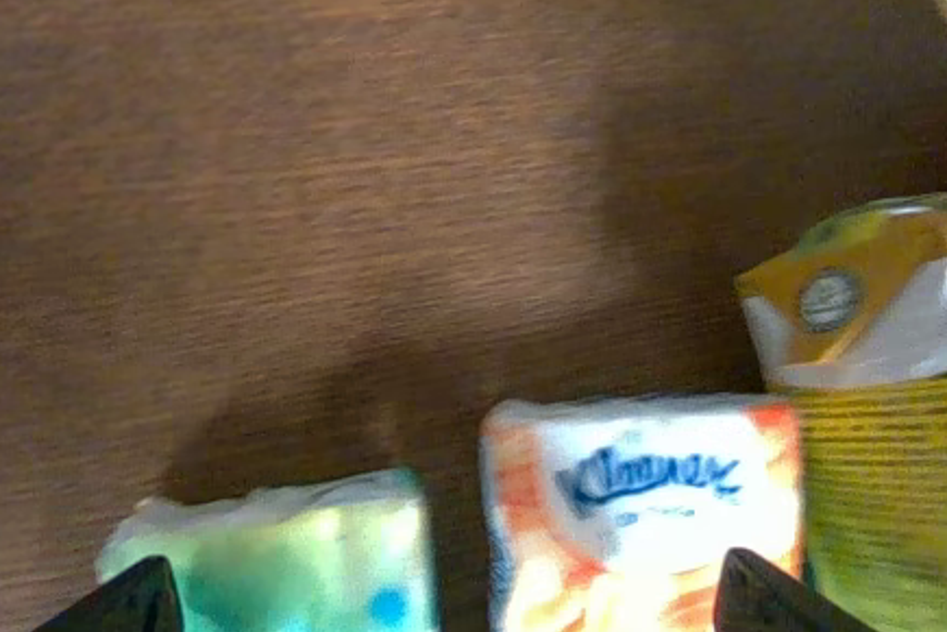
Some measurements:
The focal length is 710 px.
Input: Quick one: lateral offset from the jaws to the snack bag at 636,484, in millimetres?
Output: Right: 29 mm
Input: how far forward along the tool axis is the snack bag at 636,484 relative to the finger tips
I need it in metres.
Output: 0.018 m
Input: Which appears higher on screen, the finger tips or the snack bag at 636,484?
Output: The snack bag at 636,484
